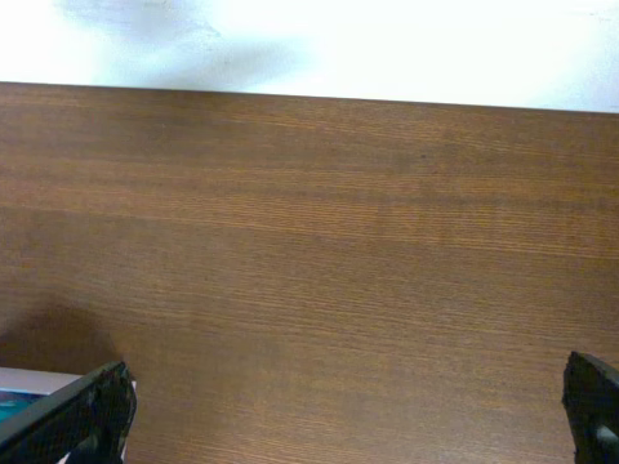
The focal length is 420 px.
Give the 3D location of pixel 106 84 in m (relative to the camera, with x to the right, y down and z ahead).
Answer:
(-0.231, -0.168, 0.487)

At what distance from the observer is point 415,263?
391 millimetres

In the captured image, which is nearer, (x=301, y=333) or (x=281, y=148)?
(x=301, y=333)

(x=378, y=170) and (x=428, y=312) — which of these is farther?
(x=378, y=170)

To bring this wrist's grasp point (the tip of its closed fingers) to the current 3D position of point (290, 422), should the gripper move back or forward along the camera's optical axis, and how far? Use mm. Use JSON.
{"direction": "forward", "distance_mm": 279}

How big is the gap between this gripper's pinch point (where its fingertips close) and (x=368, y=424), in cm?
30.4

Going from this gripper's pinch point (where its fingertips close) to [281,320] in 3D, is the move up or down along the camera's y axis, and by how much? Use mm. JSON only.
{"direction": "down", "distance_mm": 49}

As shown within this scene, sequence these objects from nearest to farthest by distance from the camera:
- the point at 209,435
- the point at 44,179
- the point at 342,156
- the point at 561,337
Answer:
the point at 561,337 → the point at 209,435 → the point at 342,156 → the point at 44,179

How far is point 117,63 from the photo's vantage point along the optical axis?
0.442 metres

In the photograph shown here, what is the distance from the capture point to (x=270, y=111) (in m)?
0.452

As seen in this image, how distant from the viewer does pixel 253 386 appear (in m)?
0.386

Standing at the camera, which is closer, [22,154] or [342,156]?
[342,156]

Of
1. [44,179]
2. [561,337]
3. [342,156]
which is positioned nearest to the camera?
[561,337]

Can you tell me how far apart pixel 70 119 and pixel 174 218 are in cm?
18.1

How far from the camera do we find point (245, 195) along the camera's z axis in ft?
1.419

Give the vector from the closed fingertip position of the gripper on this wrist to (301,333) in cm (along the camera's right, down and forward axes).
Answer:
(-1.3, 6.0, 29.7)

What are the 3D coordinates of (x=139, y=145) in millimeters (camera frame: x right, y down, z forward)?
(-184, -95, 464)

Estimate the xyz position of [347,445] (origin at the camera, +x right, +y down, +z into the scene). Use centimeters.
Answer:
(3.3, 18.6, 36.2)

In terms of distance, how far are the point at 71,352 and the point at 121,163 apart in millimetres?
199

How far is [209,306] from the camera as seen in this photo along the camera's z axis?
410 mm

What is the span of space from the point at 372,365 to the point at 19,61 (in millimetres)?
486

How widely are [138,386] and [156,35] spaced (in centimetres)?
32.5

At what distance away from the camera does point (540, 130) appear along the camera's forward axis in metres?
0.405

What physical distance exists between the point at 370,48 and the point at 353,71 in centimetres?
3.9

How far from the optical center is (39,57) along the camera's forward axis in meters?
0.453

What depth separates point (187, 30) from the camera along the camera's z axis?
1.227 ft

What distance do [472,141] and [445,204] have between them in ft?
0.239
